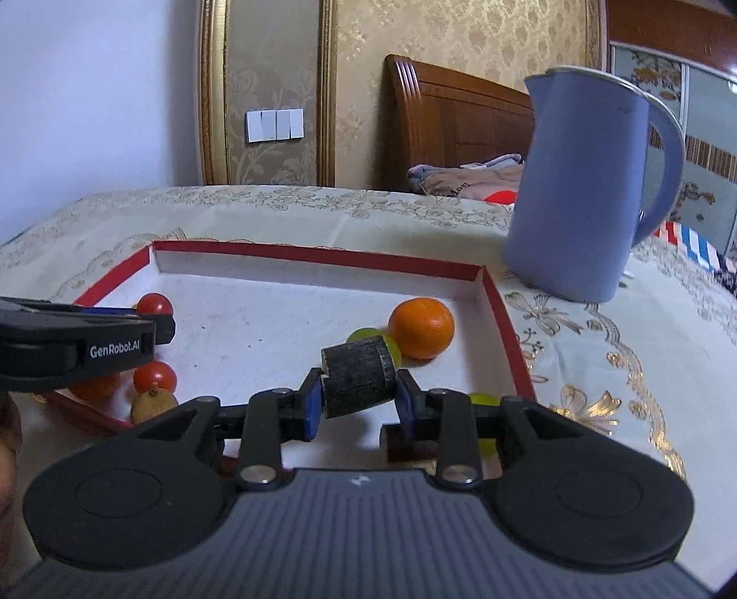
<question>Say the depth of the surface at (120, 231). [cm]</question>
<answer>about 41.8 cm</answer>
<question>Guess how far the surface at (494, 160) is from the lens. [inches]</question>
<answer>about 52.6 in</answer>
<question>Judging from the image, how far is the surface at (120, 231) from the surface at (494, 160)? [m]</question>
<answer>about 1.402 m</answer>
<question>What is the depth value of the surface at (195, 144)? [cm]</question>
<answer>about 81.9 cm</answer>
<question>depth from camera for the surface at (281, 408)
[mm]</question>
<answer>about 94 mm</answer>
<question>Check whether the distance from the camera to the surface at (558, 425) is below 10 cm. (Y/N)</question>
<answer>Y</answer>
